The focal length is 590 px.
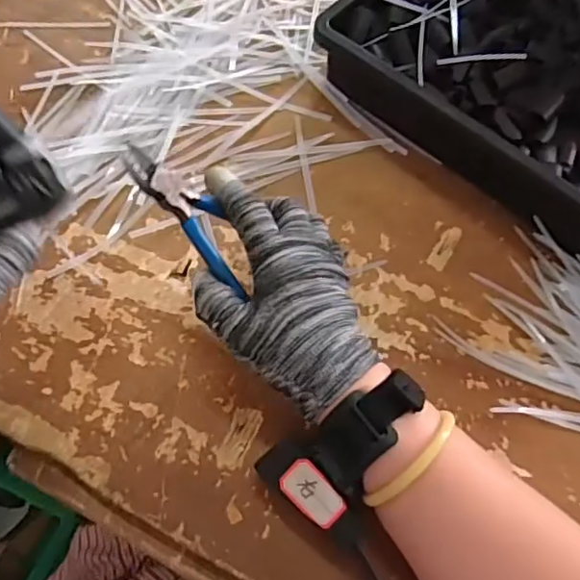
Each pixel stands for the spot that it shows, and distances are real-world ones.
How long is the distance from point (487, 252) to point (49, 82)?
381 mm

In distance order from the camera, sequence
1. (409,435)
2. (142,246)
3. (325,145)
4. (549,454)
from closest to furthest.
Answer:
(409,435) → (549,454) → (142,246) → (325,145)

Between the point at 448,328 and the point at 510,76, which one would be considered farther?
the point at 510,76

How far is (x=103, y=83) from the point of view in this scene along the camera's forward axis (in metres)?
0.49

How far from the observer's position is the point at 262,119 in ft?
1.60

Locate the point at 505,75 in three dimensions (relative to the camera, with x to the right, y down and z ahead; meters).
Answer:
(0.176, -0.176, 0.487)

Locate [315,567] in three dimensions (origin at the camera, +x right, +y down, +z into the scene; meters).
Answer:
(0.015, 0.165, 0.353)

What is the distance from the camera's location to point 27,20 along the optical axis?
525 mm

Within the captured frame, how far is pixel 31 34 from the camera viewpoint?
20.37 inches

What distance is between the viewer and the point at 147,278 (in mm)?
429

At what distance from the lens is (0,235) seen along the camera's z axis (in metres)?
0.31

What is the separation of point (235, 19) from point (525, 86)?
0.851 ft

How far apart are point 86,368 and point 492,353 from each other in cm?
28.1

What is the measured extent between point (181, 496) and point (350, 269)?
0.20m

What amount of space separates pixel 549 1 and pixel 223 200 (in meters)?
0.36

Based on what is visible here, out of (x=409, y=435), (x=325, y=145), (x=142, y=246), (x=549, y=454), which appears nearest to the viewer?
(x=409, y=435)

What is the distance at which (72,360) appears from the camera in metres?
0.40

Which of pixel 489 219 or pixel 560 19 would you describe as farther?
pixel 560 19

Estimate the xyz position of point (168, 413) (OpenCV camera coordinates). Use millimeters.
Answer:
(-81, 81, 388)

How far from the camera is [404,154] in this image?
19.11 inches

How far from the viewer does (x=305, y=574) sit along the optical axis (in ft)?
1.16

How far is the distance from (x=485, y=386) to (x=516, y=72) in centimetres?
26.4

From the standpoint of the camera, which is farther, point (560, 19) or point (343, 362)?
point (560, 19)
